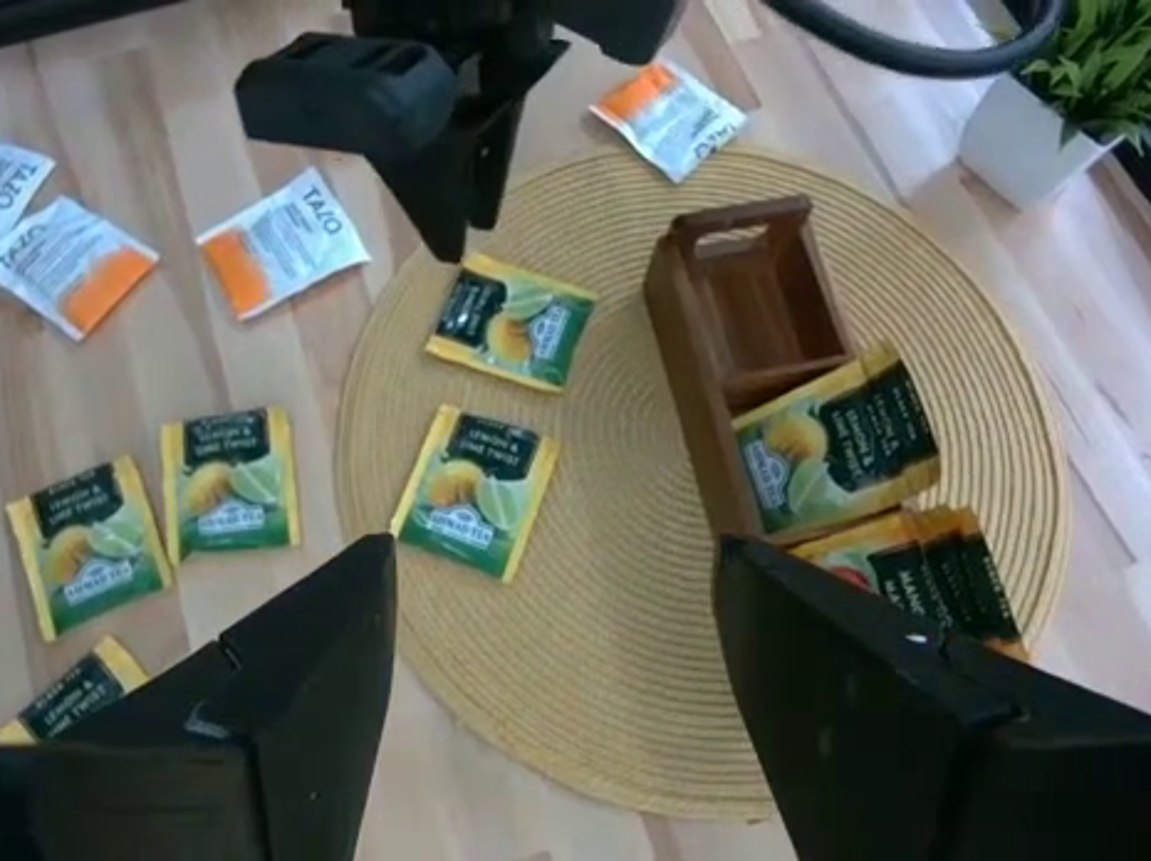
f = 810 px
The range from the camera to the green-and-yellow tea sachet at 513,317 is 43.6cm.
From the image, the width of the green-and-yellow tea sachet at 513,317 is estimated at 7.4cm.
The yellow tea sachet at 486,461 is roughly 6.4cm across.
